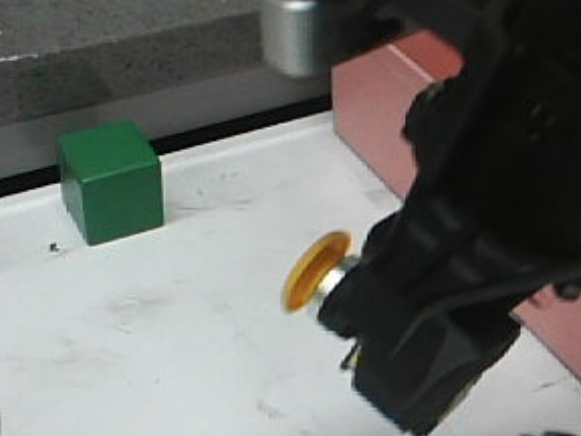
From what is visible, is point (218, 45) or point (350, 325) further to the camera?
point (218, 45)

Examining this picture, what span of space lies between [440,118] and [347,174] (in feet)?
1.142

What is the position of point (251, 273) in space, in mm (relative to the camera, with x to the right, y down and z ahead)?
(-23, 32, 570)

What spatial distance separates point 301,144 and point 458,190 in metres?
0.387

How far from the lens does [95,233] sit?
22.78 inches

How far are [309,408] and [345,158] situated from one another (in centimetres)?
21.8

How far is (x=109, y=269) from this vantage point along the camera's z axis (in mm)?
568

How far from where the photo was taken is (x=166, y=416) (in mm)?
487

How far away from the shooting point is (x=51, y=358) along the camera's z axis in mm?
513

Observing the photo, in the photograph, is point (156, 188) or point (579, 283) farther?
point (156, 188)

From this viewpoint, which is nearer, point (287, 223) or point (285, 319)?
point (285, 319)

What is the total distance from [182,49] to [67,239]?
0.135 meters

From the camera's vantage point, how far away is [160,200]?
58.6 centimetres

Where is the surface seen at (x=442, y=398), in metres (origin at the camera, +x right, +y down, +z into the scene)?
(0.051, 0.061, 0.333)

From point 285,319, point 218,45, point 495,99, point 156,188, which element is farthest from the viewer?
point 218,45

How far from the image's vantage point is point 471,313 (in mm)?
308

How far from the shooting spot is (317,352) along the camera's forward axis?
0.525 meters

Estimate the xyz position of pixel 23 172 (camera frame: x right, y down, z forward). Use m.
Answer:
(-0.168, -0.028, 0.623)

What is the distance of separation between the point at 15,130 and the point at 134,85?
7.6 cm

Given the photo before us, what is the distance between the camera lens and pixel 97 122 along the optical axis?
0.621 m

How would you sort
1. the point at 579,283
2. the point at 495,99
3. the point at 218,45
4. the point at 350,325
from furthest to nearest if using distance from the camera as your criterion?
the point at 218,45
the point at 350,325
the point at 579,283
the point at 495,99

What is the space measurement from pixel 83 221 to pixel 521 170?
0.347 m

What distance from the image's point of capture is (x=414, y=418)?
342mm
